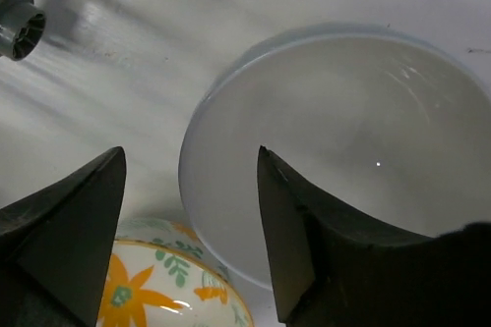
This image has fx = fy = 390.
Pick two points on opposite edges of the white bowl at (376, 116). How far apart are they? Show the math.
Actual span ≈ 11.3 cm
Edges: (180, 188), (489, 99)
Span in the image = √((489 − 180)² + (188 − 99)²) = 322 px
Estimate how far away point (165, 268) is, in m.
0.249
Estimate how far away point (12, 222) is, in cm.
7.7
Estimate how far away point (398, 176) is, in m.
0.198
